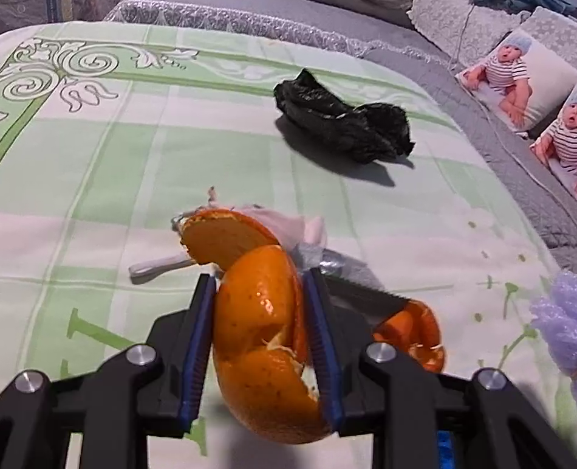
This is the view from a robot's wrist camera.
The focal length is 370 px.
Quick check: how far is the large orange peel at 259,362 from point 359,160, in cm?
29.1 cm.
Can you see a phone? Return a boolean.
False
